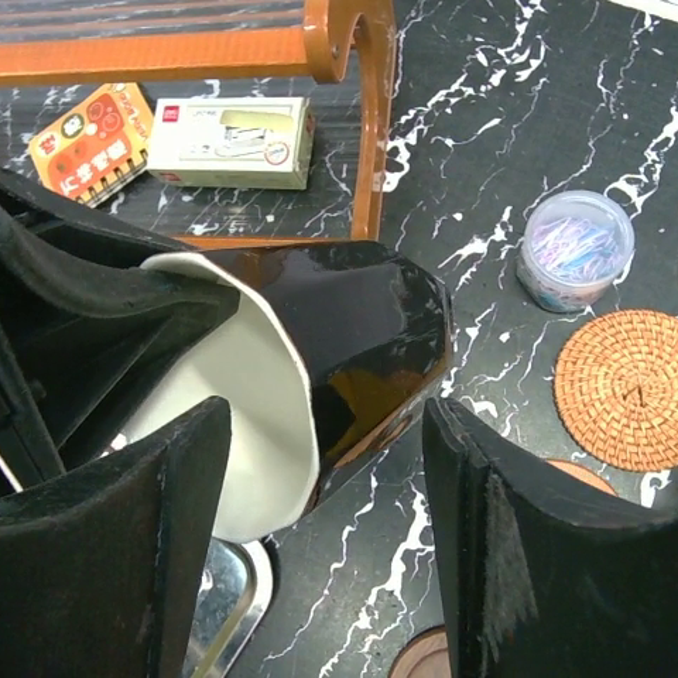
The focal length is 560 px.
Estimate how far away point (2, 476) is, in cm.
13.0
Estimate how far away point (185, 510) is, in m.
0.10
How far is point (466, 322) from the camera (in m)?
0.37
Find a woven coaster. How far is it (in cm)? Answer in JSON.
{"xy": [639, 382], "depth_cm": 33.6}
